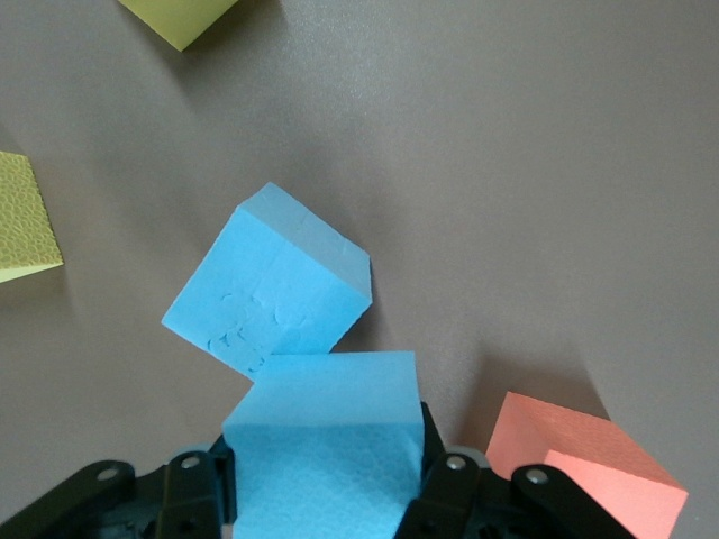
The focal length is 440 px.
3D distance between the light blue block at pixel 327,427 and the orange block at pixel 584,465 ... 12 centimeters
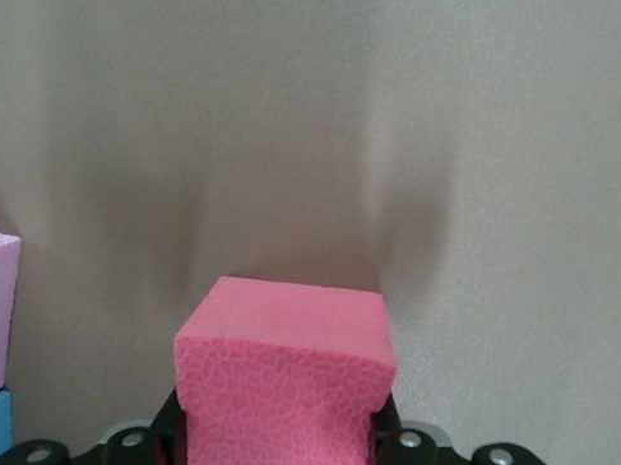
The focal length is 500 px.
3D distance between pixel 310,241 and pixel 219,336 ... 6 centimeters
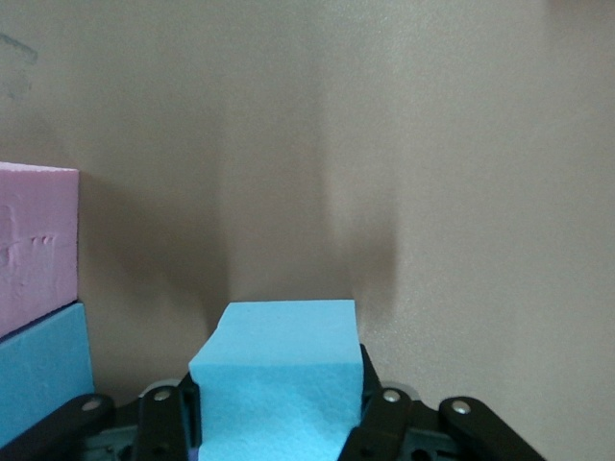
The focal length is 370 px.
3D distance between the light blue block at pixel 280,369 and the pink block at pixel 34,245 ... 11 centimeters
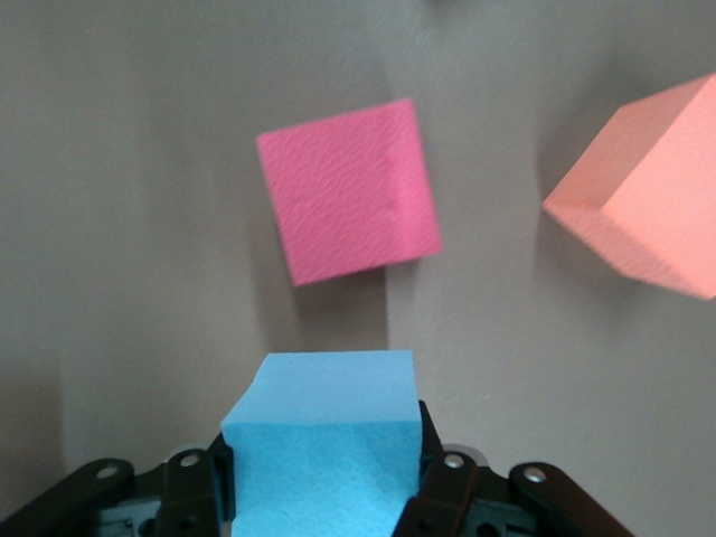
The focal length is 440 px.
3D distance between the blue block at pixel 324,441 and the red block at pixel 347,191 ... 9 centimeters
